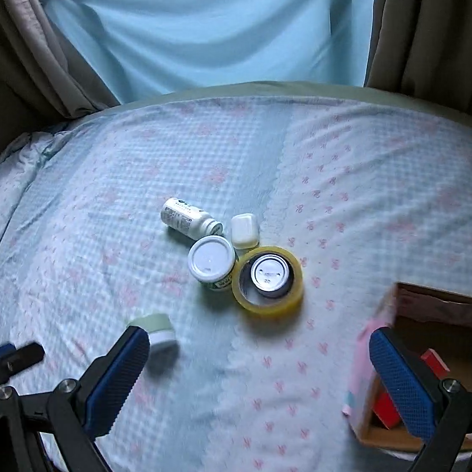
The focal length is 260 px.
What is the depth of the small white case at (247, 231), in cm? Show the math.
Physical span: about 4.5 cm
Edges: (230, 233), (258, 231)
Apparent span = sqrt((258 - 230)^2 + (233 - 231)^2) = 28 px
Depth = focal length * physical span / apparent span = 260 * 4.5 / 28 = 41.8 cm
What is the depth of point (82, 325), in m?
0.404
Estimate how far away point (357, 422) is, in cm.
21.5
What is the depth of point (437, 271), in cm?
32.6
